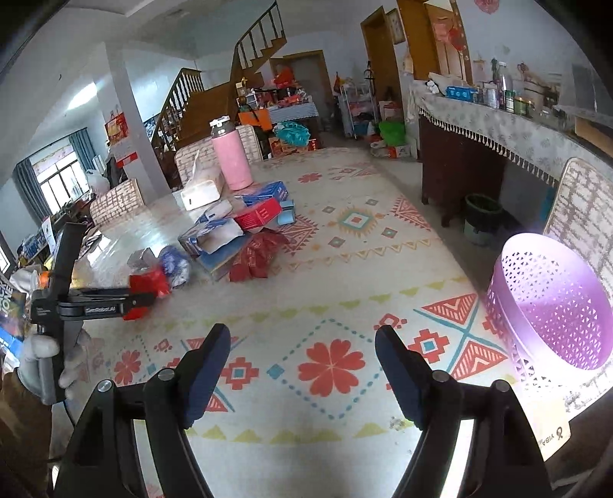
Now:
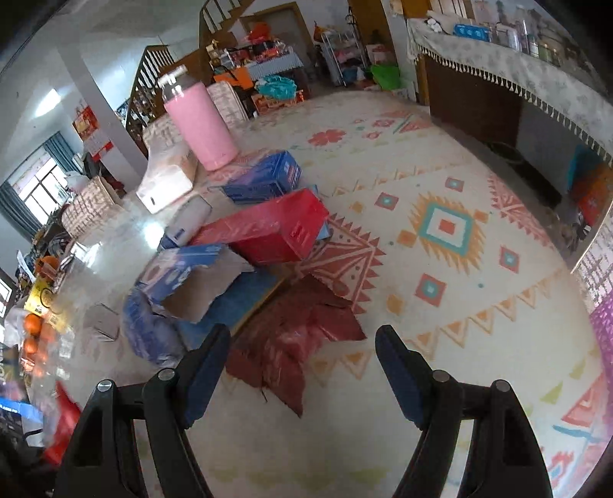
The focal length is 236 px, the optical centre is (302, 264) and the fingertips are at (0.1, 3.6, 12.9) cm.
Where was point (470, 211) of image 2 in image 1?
[373, 213]
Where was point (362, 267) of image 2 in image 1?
[305, 234]
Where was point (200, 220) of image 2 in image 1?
[225, 212]
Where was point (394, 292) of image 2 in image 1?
[317, 243]
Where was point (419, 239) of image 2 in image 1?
[338, 224]
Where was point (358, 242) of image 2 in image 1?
[307, 225]
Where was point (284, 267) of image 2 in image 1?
[259, 231]
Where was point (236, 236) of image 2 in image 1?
[238, 215]
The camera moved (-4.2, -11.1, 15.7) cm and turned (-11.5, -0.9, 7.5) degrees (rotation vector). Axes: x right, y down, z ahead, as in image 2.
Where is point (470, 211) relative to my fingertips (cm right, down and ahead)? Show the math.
Same point in image 1: (373, 213)
Lens distortion: too large to triangulate
Depth by eye ~ 15.6 cm
Right of the camera ~ 14.0 cm
Down from the camera ~ -4.4 cm
Offset = (right, down, depth) - fingertips = (14.0, -4.4, 15.6) - (0.1, 3.6, 12.9) = (13.9, -8.0, 2.7) cm
Would closing now pinch that exact spot? no
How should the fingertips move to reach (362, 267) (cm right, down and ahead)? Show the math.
Same point in image 1: (305, 234)
Lens distortion: small
Corrected for the turn = (305, 234) rotated by (11.5, 0.9, -7.5) degrees = (302, 184)
Disparity in y = 184 - 267 = -83 px
Pixels from centre = 184 - 264 = -80 px
Depth = (focal length * move down - pixels from centre * move ahead) / disparity = (236 * (-11.1) - (-80) * 15.7) / (-83) = (-2619.6 - (-1256)) / (-83) = -1363.6 / (-83) = 16.4 cm
Right of the camera = (x - centre x) * depth / focal length = (362 - 302) * 16.4 / 236 = 4.2 cm
Down from the camera = (y - centre y) * depth / focal length = (267 - 264) * 16.4 / 236 = 0.2 cm
Offset = (right, down, depth) - fingertips = (4.2, 0.2, 16.4) - (0.1, 3.6, 12.9) = (4.1, -3.4, 3.5) cm
Would closing now pinch that exact spot? no
